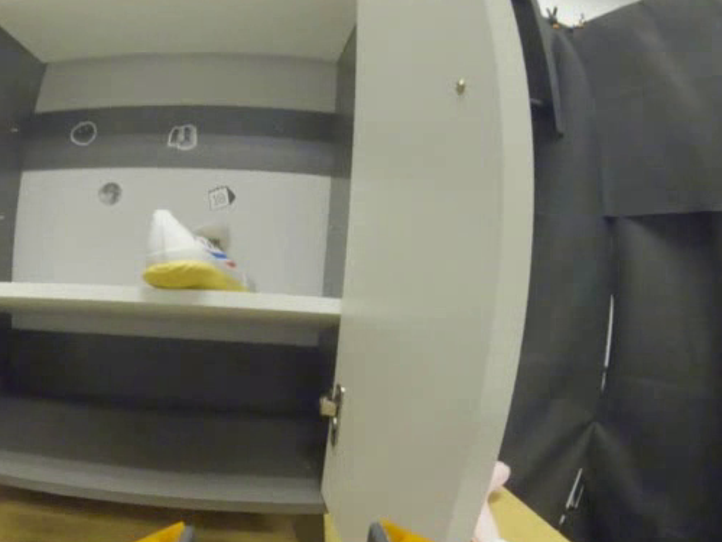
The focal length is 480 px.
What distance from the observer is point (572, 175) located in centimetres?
106.9

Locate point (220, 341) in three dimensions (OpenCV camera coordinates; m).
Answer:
(-0.187, 0.105, 0.588)

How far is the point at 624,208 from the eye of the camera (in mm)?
1027

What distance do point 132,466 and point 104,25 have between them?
26.96 inches

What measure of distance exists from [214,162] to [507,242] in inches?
23.12

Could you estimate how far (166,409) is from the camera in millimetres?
527

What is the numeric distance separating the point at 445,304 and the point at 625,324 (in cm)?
100.9

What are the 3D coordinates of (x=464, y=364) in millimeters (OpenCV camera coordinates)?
(46, 45, 197)

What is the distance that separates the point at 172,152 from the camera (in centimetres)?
65.3

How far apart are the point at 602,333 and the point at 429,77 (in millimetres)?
1016

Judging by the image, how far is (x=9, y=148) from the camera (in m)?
0.537

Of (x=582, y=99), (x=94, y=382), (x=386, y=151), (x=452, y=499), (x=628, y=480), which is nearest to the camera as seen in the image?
(x=452, y=499)

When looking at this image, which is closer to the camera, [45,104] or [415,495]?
[415,495]

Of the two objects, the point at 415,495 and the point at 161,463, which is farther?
the point at 161,463

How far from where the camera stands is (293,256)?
68.6 centimetres

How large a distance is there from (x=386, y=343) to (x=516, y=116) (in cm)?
17.5

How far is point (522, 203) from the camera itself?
182 millimetres

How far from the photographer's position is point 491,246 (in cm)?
18.6

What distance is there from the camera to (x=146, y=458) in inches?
14.60

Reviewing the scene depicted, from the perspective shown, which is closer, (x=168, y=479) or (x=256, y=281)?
(x=168, y=479)

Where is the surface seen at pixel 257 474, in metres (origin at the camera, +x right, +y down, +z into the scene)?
(-0.091, 0.211, 0.376)

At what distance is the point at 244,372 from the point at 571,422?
2.843ft

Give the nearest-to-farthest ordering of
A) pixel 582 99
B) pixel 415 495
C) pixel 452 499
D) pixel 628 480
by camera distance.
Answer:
pixel 452 499
pixel 415 495
pixel 628 480
pixel 582 99
